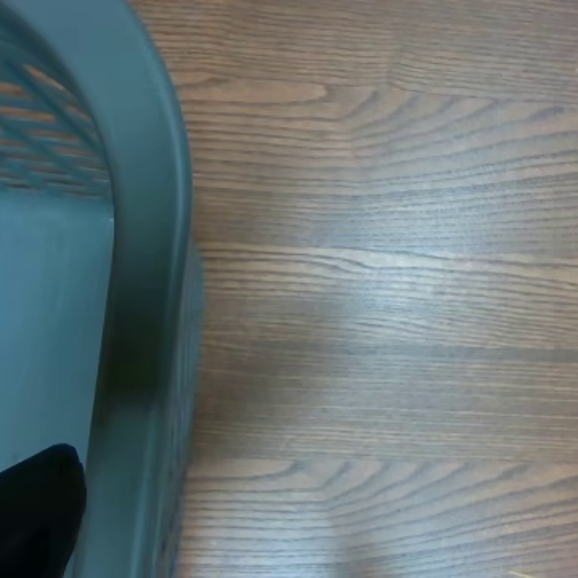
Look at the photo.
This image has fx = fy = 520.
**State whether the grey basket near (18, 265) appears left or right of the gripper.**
left

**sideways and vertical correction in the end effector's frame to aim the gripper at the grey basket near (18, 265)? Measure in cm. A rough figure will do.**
left by 23 centimetres; down by 7 centimetres

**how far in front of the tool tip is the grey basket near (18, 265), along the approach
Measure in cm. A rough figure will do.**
26 centimetres

